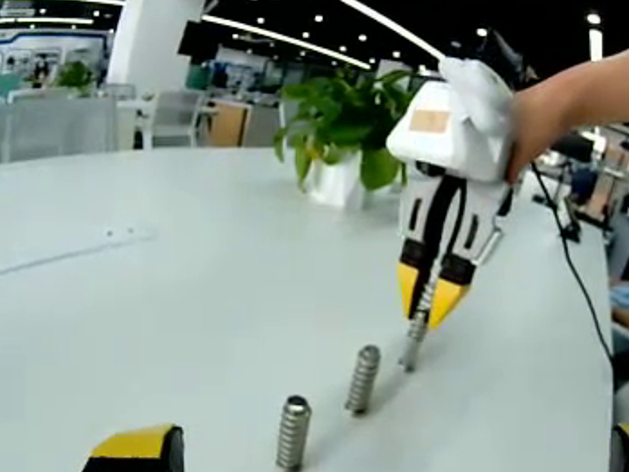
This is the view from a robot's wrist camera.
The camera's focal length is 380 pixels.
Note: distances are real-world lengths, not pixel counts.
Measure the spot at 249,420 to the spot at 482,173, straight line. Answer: roughly 22.9 centimeters
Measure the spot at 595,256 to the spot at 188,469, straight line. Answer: roughly 113.0 centimeters
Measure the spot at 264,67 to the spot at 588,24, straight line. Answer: roughly 508.6 centimeters
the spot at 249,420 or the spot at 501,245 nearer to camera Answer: the spot at 249,420
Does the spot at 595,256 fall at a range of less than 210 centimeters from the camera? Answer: yes
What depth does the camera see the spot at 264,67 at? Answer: roughly 625.6 centimeters
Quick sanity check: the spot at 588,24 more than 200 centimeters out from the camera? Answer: yes
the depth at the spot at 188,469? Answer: roughly 19.0 centimeters
